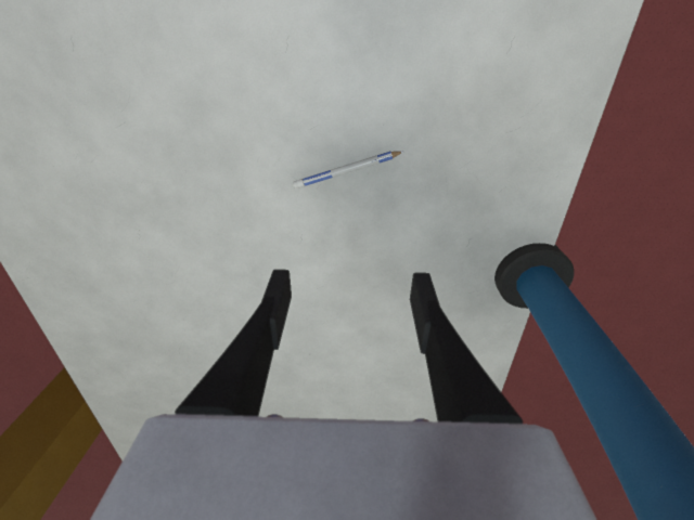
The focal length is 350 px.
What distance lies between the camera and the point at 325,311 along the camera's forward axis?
50.1 cm

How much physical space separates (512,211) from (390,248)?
0.488 ft

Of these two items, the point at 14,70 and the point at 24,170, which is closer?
the point at 14,70

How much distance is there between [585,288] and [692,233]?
419 mm

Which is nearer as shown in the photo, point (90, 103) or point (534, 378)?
point (90, 103)

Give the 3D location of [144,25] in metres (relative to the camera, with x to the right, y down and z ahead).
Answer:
(-0.190, -0.221, 0.327)

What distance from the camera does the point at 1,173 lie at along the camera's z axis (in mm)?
411

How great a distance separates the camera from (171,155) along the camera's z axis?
0.391 meters

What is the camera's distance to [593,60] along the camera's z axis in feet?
1.071

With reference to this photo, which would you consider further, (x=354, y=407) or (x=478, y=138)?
(x=354, y=407)

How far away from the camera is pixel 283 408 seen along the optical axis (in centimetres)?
62.4

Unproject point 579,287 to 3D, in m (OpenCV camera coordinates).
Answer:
(1.015, 0.121, 1.518)

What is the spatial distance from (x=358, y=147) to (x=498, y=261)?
0.230m

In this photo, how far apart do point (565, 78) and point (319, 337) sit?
432mm

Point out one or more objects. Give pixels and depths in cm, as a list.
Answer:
- pen (346, 169): 38.2 cm

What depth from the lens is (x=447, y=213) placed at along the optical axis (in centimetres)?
41.4

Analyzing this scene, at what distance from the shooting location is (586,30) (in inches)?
12.40

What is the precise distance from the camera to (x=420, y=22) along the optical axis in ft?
1.040
